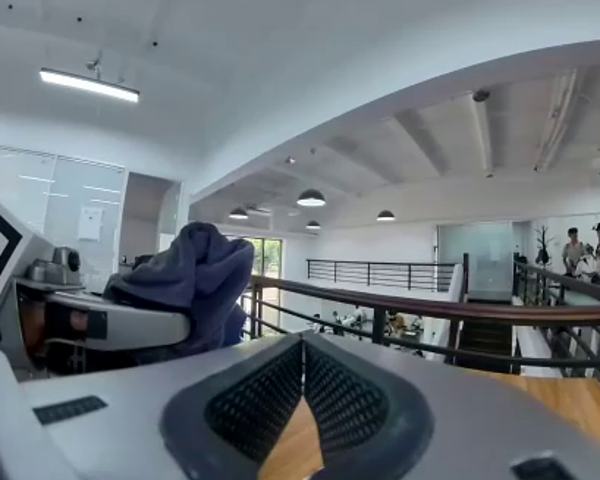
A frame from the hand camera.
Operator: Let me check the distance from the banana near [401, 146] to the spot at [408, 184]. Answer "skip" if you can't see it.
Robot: skip
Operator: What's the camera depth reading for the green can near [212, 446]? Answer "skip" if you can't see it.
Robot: skip
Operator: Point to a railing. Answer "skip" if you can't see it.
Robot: [499, 316]
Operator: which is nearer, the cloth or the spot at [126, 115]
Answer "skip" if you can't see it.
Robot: The cloth is nearer the lens.
